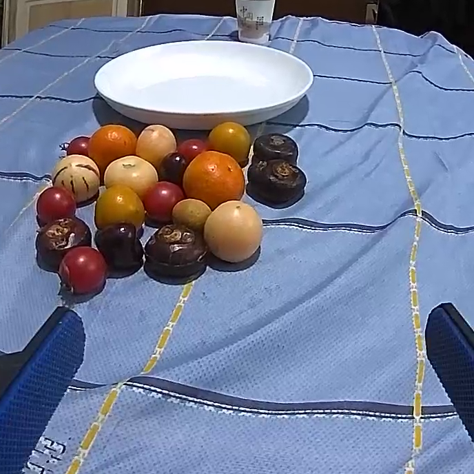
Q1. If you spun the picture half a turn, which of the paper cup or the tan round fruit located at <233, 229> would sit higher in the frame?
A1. the tan round fruit

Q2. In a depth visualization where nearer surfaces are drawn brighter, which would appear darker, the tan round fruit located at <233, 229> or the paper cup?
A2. the paper cup

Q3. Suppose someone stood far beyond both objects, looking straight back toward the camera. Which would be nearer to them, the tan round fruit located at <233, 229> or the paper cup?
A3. the paper cup

